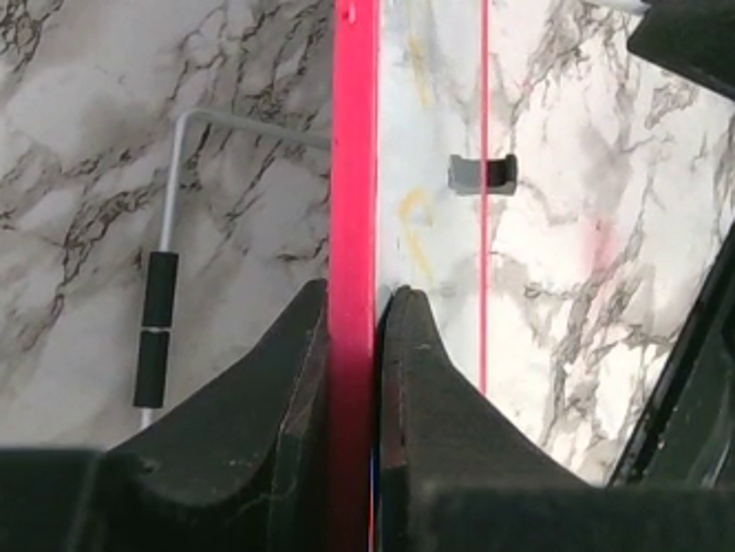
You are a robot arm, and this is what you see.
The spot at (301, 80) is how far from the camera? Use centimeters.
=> 34.9 centimeters.
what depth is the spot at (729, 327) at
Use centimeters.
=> 56.6 centimeters.
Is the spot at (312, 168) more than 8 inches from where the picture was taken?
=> Yes.
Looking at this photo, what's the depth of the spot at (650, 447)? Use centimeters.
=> 51.7 centimeters.
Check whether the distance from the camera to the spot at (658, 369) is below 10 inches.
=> No.
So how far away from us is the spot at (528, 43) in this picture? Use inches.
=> 17.5 inches.
